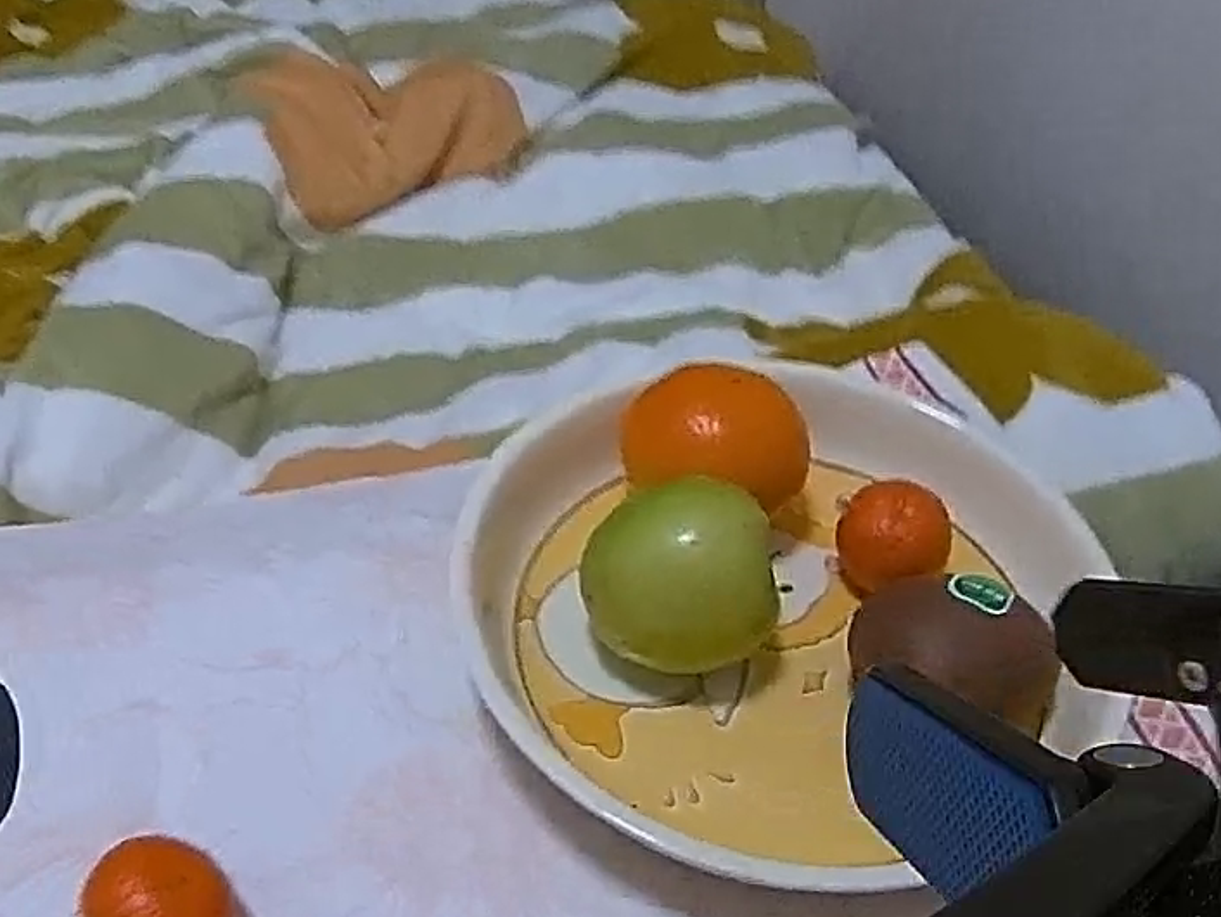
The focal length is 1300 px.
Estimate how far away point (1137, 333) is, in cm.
91.3
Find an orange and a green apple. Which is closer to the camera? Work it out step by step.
Orange: pixel (715, 421), depth ~ 38.1 cm
Green apple: pixel (677, 585), depth ~ 33.4 cm
Comparison: 33.4 < 38.1
Answer: green apple
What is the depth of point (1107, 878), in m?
0.08
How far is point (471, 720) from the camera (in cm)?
35.2
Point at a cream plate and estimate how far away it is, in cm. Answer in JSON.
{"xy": [725, 772], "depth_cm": 33.2}
